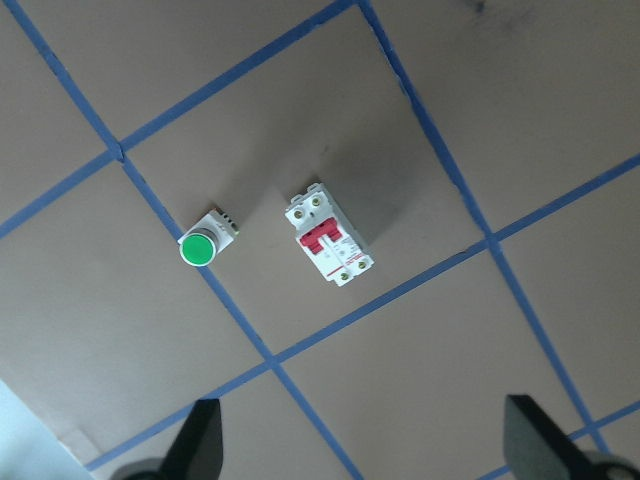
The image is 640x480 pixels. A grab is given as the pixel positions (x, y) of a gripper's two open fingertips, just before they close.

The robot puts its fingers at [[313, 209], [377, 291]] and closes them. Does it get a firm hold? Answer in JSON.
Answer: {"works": false, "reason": "finger_hits_object"}

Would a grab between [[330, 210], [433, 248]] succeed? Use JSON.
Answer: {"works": false, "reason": "finger_hits_object"}

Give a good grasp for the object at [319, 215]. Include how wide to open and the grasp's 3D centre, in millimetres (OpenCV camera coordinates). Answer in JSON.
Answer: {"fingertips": [[298, 253], [357, 211]], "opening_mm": 61, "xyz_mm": [1, -4, 378]}

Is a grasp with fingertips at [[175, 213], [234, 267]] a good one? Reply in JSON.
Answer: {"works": true}

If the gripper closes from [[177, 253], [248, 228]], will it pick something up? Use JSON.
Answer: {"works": true}

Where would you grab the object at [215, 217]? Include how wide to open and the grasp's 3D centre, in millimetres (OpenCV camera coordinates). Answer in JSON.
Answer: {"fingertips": [[179, 260], [241, 212]], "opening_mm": 68, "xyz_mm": [-95, 0, 381]}

